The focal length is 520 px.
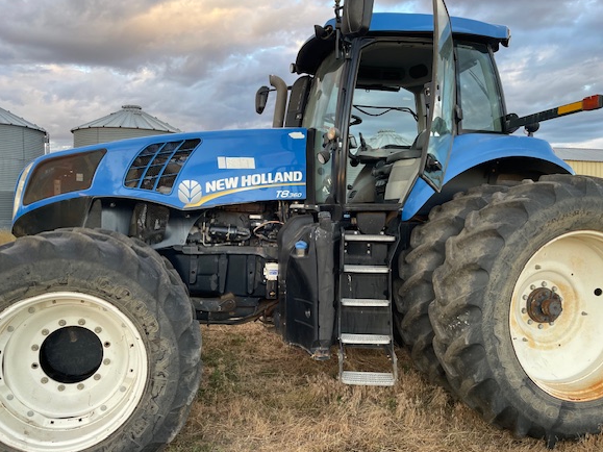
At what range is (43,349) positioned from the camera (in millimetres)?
2766

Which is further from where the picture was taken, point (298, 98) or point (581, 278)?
point (298, 98)

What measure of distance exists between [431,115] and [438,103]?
0.31ft

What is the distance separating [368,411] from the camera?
3.31 metres

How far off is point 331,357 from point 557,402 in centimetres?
185

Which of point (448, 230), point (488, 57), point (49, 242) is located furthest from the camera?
point (488, 57)

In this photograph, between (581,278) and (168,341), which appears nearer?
(168,341)

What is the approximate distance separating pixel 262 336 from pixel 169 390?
2424 millimetres

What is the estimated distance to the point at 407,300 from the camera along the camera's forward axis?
10.5ft

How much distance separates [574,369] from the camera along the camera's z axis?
3258 mm

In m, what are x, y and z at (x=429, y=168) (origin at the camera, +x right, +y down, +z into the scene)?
(0.82, -0.37, 3.28)

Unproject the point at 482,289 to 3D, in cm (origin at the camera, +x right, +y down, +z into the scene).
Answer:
(99, 35, 281)

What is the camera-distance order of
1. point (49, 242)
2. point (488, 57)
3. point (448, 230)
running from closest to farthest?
point (49, 242), point (448, 230), point (488, 57)

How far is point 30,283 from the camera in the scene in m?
2.55

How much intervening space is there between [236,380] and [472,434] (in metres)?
1.73

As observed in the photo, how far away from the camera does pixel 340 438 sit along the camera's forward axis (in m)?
2.97

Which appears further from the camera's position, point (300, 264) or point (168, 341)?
point (300, 264)

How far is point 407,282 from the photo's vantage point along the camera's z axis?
3.18 meters

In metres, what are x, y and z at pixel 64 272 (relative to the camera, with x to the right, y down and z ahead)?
(-1.17, 0.23, 2.58)

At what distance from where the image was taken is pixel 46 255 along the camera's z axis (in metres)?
2.57

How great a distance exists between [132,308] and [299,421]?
4.21ft

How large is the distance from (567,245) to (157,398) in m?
2.62

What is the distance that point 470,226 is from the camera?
294 cm
